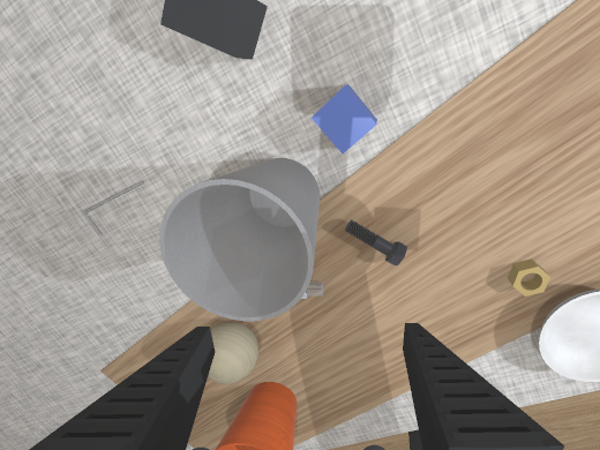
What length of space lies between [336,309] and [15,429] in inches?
19.98

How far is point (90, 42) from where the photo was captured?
0.299 metres

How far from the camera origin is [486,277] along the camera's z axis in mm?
304

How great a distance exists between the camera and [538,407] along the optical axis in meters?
1.162

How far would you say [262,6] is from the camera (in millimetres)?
252

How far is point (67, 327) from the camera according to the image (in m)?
0.432

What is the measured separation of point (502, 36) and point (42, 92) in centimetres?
36.8

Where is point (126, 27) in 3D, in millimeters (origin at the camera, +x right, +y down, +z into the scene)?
(-131, -152, 288)

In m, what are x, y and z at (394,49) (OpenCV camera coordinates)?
(0.069, -0.126, 0.254)

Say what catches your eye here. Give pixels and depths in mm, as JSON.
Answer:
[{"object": "bolt", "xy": [377, 242], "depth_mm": 296}, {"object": "block", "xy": [345, 119], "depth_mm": 248}, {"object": "cup", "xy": [245, 239], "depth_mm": 290}, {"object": "nut", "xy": [531, 284], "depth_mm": 292}, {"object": "hex key", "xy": [106, 201], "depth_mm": 351}, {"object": "ball", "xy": [232, 353], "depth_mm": 332}]

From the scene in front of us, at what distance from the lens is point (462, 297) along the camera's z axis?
0.316 metres

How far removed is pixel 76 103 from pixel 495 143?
34.4 cm

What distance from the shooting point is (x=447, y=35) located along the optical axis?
0.243 metres

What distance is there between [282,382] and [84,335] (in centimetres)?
23.2

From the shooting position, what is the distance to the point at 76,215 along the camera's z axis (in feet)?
1.206
